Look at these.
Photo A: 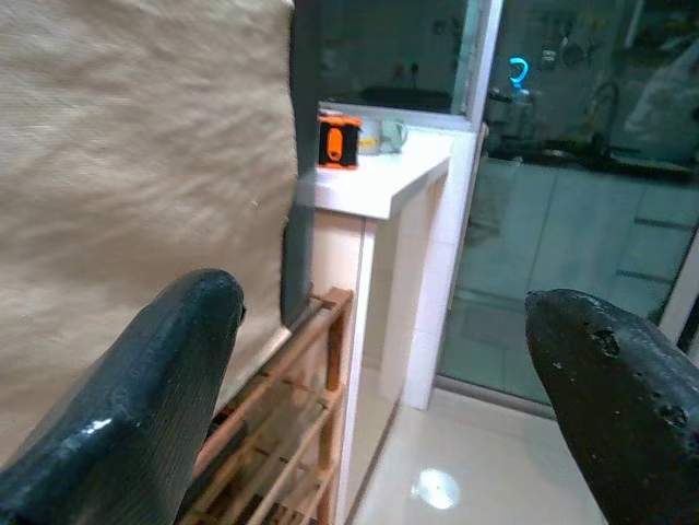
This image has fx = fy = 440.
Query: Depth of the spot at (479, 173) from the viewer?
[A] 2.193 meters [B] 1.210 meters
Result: B
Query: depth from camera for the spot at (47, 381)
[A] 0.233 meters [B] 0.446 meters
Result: A
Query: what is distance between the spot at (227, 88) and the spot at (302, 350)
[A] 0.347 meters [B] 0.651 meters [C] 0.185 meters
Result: A
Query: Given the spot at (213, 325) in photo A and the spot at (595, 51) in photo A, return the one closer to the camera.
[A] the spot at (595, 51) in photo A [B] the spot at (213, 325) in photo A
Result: B
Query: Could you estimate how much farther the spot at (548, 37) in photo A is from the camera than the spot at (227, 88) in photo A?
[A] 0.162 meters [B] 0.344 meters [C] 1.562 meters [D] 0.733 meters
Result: D
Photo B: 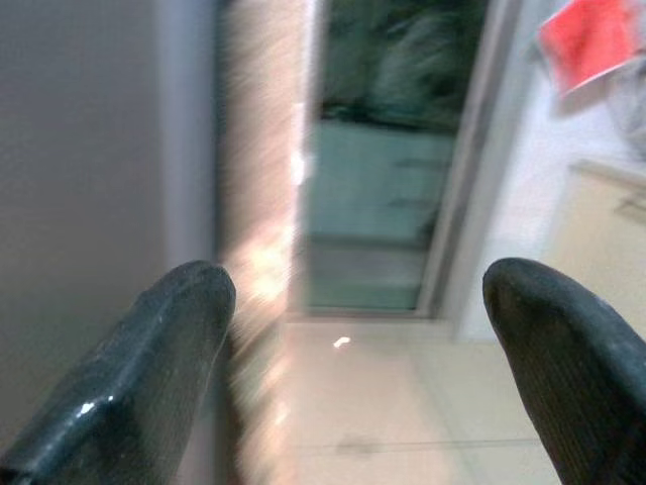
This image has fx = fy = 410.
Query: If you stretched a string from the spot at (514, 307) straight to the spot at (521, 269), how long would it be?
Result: 0.008 meters
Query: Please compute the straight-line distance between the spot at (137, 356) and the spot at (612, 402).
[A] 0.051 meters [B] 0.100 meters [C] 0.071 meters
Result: C
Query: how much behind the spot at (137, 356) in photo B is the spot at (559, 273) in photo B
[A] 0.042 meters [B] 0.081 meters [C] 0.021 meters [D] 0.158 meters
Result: C
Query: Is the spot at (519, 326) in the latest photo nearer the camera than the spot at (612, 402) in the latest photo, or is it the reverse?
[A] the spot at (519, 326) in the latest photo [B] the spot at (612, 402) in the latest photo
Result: B
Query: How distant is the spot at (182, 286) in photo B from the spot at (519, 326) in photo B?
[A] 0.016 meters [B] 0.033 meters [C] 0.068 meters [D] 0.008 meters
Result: C
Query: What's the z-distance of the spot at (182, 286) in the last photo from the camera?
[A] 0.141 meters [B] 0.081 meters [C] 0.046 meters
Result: B
